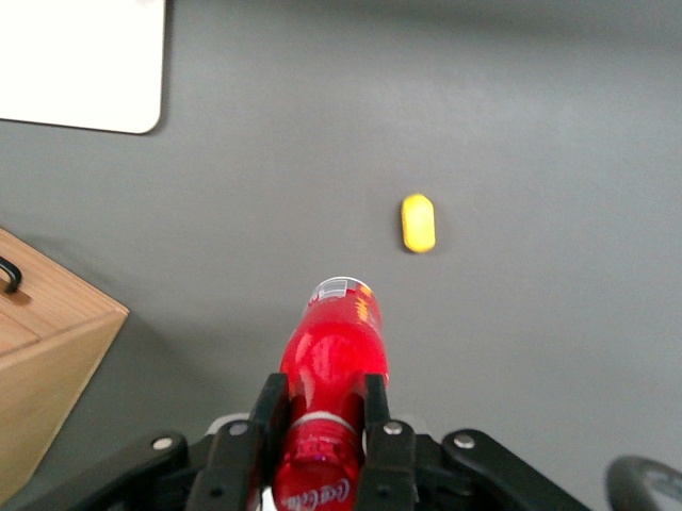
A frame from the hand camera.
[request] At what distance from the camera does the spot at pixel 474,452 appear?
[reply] 9.6cm
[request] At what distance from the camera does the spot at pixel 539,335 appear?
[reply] 64.4cm
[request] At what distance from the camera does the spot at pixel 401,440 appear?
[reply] 10.3cm
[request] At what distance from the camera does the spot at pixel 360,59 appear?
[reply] 59.3cm
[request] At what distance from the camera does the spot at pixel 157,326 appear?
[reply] 65.8cm
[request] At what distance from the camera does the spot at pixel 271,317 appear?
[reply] 65.1cm
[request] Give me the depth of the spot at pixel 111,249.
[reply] 64.3cm
